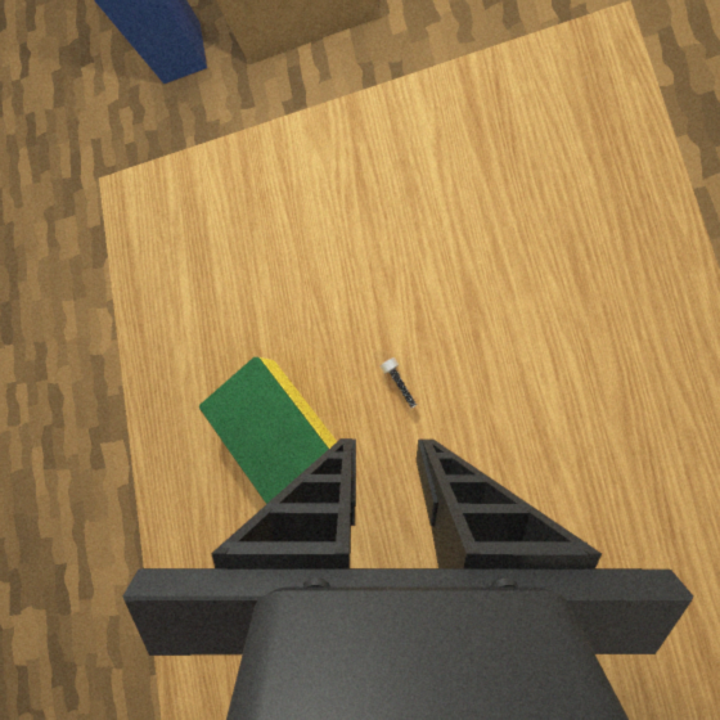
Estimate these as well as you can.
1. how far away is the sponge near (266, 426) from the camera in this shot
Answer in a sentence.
The sponge near (266, 426) lies at roughly 28.3 centimeters from the camera.
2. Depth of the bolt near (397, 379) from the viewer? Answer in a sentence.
The range from the camera to the bolt near (397, 379) is 29.5 centimeters.
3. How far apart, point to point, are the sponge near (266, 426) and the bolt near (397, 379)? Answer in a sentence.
The bolt near (397, 379) lies at a distance from the sponge near (266, 426) of about 11.6 centimeters.
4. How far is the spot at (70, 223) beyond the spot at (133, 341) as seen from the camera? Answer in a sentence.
Depth-wise, the spot at (70, 223) exceeds the spot at (133, 341) by 114.6 centimeters.
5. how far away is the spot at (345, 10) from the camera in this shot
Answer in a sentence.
From the lens, the spot at (345, 10) is about 128.6 centimeters away.
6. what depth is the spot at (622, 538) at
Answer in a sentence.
The spot at (622, 538) sits 26.6 centimeters from the camera.
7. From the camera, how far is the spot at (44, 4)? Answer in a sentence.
In this image, the depth of the spot at (44, 4) is roughly 163.2 centimeters.
